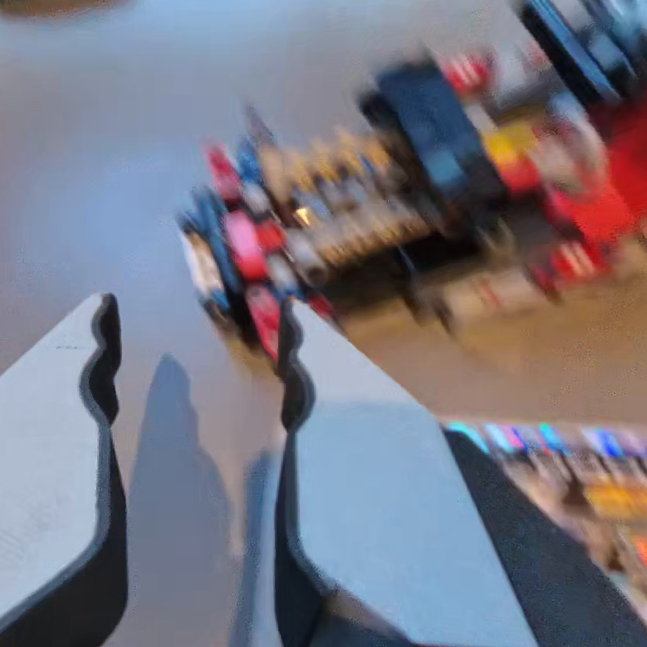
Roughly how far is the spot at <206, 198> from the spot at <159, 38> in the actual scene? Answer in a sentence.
From the spot at <206, 198> to the spot at <159, 38> it is 0.119 m.
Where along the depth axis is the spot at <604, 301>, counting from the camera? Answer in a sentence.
Looking through the camera, the spot at <604, 301> is about 0.207 m away.
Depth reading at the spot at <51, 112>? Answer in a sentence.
The depth of the spot at <51, 112> is 0.263 m.
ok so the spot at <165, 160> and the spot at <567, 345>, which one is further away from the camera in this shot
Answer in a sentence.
In terms of distance to the camera, between the spot at <165, 160> and the spot at <567, 345> the larger belongs to the spot at <165, 160>.
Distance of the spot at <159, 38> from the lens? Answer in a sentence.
The camera sees the spot at <159, 38> at a depth of 0.273 m.
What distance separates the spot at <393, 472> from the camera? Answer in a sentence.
The scene depth at the spot at <393, 472> is 0.088 m.
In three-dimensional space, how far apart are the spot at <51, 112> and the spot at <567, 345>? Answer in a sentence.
The estimated distance from the spot at <567, 345> to the spot at <51, 112> is 0.234 m.
